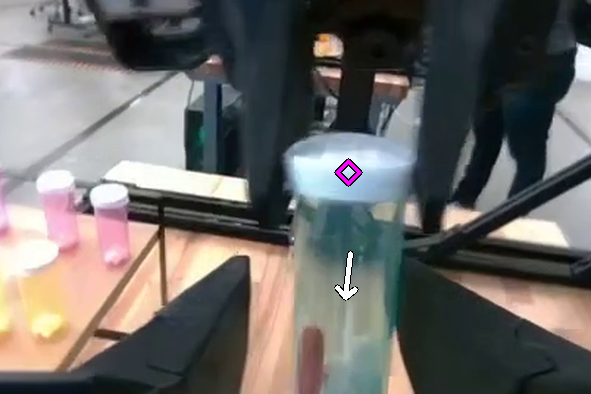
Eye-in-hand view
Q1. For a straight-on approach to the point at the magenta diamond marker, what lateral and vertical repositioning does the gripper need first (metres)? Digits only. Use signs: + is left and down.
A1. -0.002, -0.029

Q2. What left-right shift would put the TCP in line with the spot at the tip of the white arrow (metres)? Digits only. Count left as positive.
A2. -0.002

